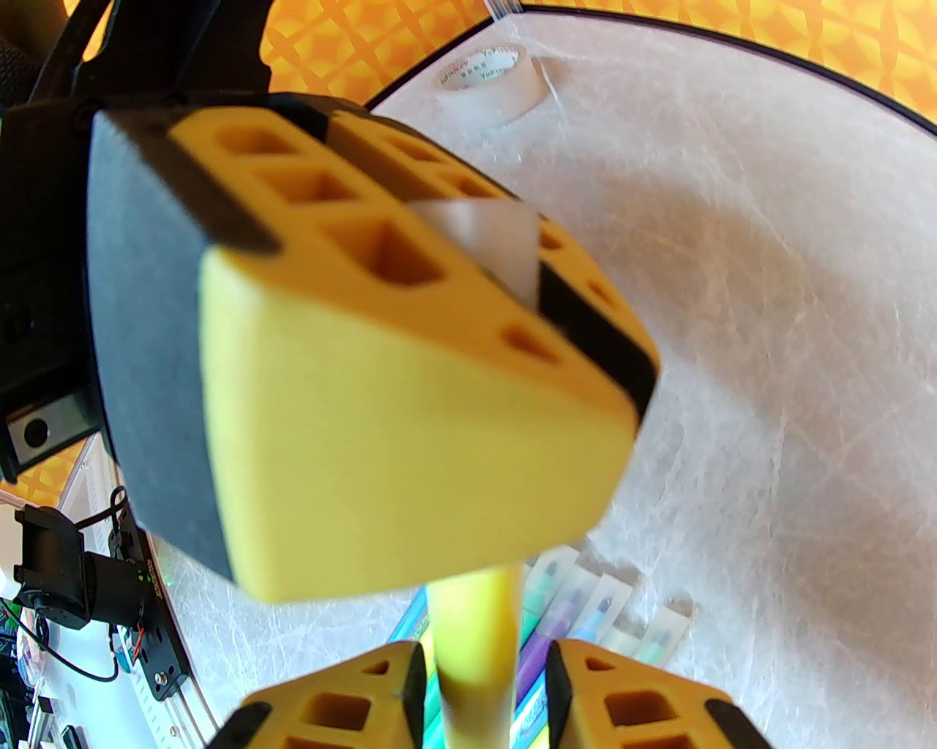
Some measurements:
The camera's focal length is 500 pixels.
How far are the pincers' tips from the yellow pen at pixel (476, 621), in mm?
21

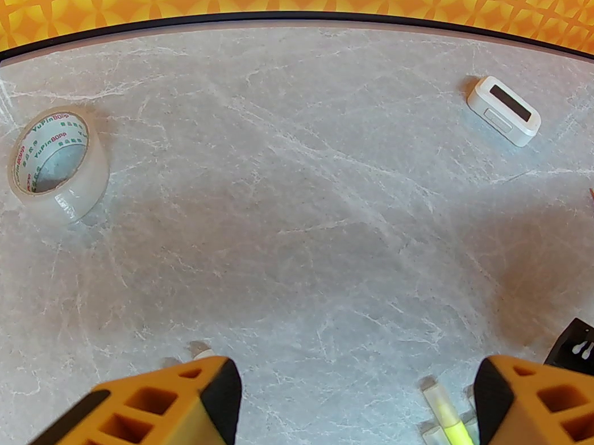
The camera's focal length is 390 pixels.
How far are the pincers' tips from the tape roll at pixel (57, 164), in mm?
319

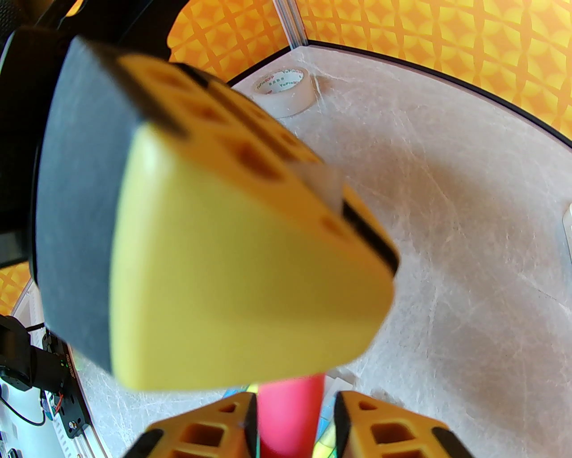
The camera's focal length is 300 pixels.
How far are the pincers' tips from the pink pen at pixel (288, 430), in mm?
16

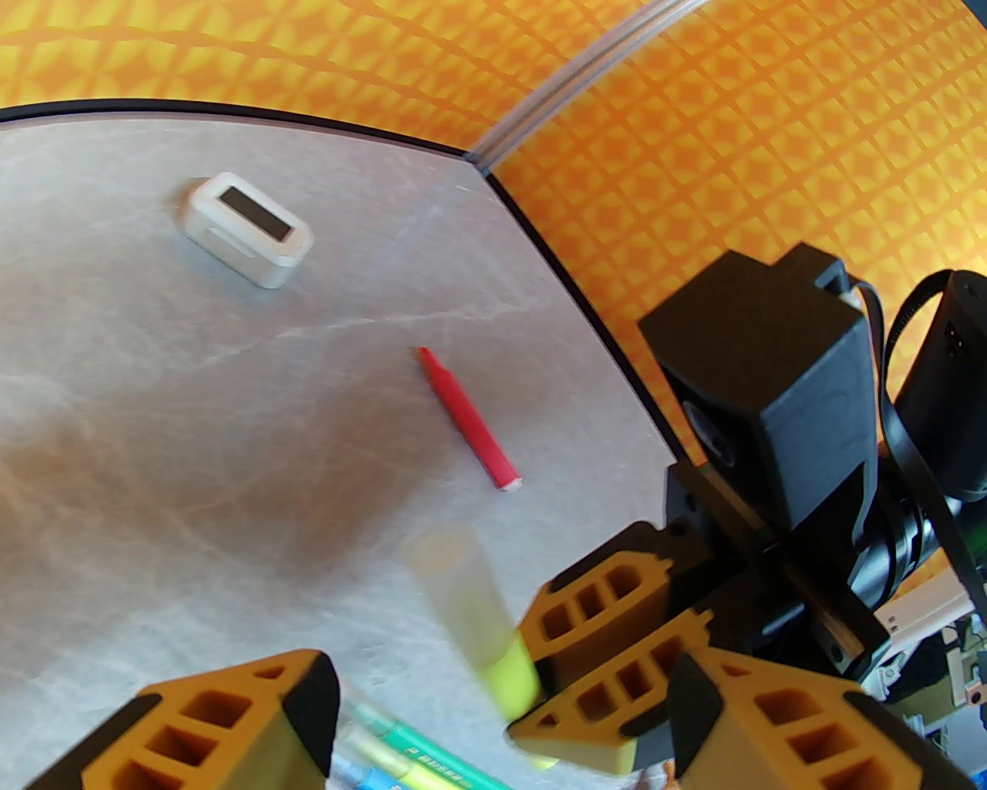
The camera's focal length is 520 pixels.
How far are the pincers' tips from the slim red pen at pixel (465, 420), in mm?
282

